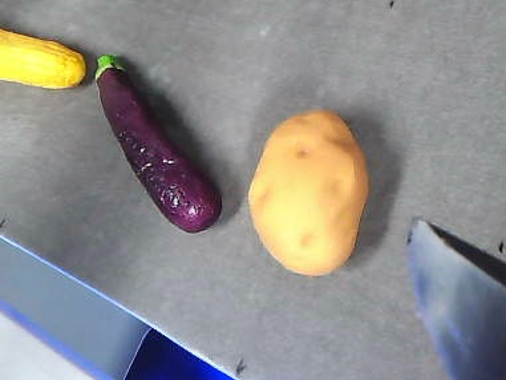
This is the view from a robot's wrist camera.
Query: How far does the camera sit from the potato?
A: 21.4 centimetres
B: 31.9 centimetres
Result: B
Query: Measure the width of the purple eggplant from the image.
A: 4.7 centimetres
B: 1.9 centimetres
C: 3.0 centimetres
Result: C
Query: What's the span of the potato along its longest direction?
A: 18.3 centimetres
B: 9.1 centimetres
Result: B
